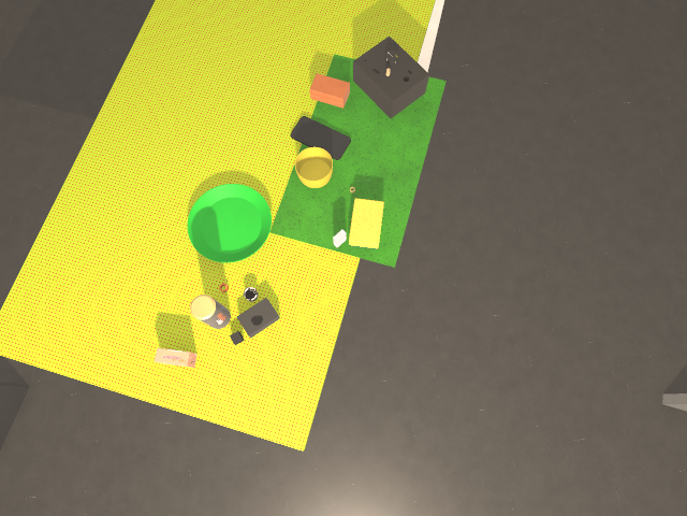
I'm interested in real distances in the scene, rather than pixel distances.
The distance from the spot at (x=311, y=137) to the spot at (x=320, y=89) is 12.5 centimetres.
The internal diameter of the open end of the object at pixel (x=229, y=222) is 20.0 centimetres.
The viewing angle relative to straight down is 17 deg.
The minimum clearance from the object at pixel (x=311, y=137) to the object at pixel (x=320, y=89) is 5.8 centimetres.
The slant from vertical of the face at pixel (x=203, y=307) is 90 deg.
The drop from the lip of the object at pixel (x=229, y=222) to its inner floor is 1.9 centimetres.
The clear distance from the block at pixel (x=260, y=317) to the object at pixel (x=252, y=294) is 1.5 centimetres.
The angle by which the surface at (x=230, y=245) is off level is 0 deg.
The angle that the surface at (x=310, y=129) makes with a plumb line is 90 deg.
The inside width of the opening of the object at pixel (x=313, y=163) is 8.9 centimetres.
